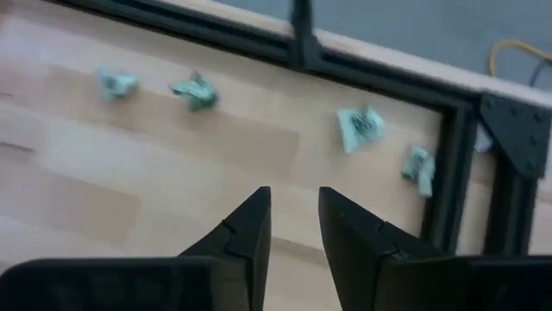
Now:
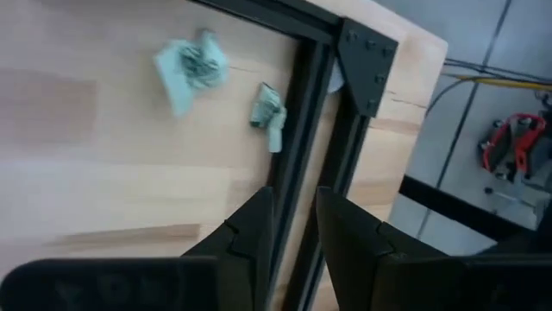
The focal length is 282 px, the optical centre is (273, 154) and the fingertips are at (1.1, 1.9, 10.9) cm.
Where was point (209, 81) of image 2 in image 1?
[369, 136]
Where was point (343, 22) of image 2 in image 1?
[482, 96]
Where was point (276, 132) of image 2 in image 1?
[425, 176]
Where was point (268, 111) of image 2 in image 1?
[418, 163]
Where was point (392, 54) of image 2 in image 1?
[548, 119]
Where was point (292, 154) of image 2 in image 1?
[444, 203]
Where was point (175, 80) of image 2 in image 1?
[347, 129]
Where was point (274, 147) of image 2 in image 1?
[424, 189]
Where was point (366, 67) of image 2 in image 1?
[516, 129]
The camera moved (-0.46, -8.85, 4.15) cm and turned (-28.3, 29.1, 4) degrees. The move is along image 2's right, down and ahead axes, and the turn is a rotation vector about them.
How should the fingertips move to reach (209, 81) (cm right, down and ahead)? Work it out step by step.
Same point in image 1: (369, 136)
Lens distortion: small
With the camera's turn undone = (369, 136) rotated by (28.3, -29.1, -4) degrees = (215, -23)
Disparity in y = -23 - 81 = -104 px
Pixels from centre = -23 - 154 = -177 px
Depth = (focal length · move down - pixels from centre · move ahead) / disparity = (282 · (-8.85) - (-177) · 4.15) / (-104) = (-2495.7 - (-734.55)) / (-104) = -1761.15 / (-104) = 16.9 cm
Right of the camera = (x - centre x) · depth / focal length = (209 - 273) · 16.9 / 282 = -3.8 cm
Down from the camera = (y - centre y) · depth / focal length = (81 - 154) · 16.9 / 282 = -4.4 cm
Offset = (right, down, depth) - fingertips = (-3.8, -4.4, 16.9) - (1.1, 1.9, 10.9) = (-4.9, -6.3, 6.0) cm
Would closing now pinch that exact spot? no
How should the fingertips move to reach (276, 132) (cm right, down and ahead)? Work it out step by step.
Same point in image 1: (425, 176)
Lens distortion: small
With the camera's turn undone = (425, 176) rotated by (28.3, -29.1, -4) degrees = (269, 27)
Disparity in y = 27 - 132 = -105 px
Pixels from centre = 27 - 154 = -127 px
Depth = (focal length · move down - pixels from centre · move ahead) / disparity = (282 · (-8.85) - (-127) · 4.15) / (-105) = (-2495.7 - (-527.05)) / (-105) = -1968.65 / (-105) = 18.7 cm
Right of the camera = (x - centre x) · depth / focal length = (276 - 273) · 18.7 / 282 = 0.2 cm
Down from the camera = (y - centre y) · depth / focal length = (132 - 154) · 18.7 / 282 = -1.5 cm
Offset = (right, down, depth) - fingertips = (0.2, -1.5, 18.7) - (1.1, 1.9, 10.9) = (-0.9, -3.4, 7.8) cm
Would closing now pinch that exact spot? no
